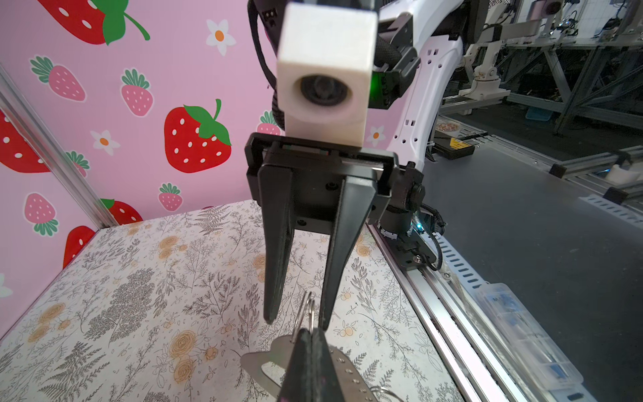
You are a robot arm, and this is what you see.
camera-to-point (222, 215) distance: 61.7 centimetres
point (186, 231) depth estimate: 58.3 centimetres
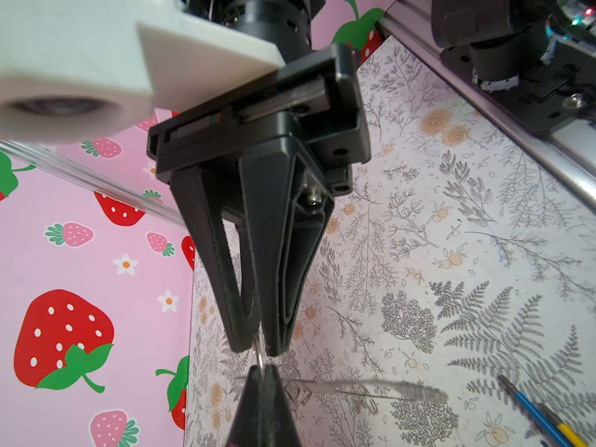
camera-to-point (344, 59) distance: 8.8 centimetres
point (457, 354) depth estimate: 28.1 centimetres
